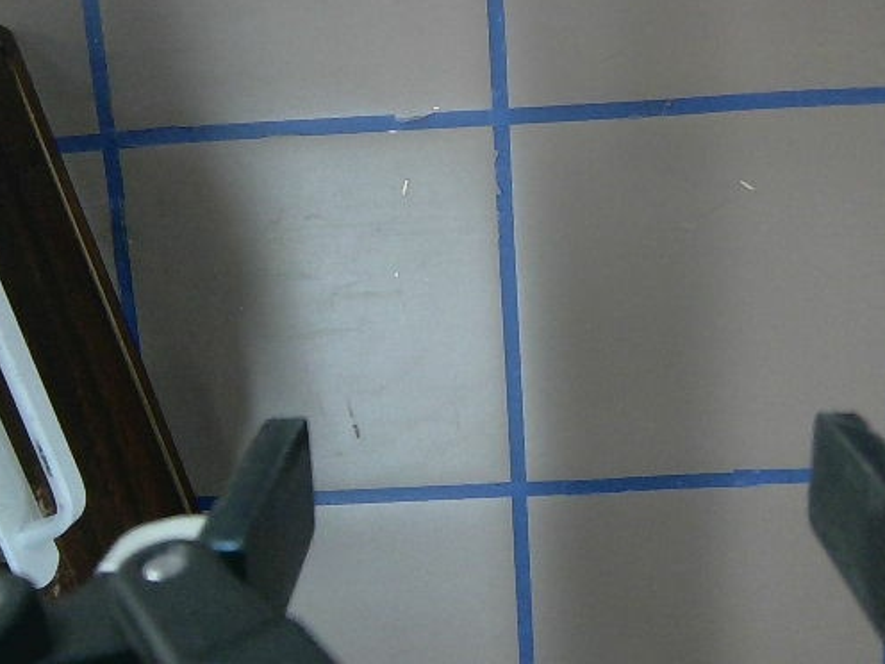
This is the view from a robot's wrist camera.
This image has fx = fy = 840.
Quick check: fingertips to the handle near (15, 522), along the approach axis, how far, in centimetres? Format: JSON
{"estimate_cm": 17.8}
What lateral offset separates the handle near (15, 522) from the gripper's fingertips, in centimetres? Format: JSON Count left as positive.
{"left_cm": 22.8}
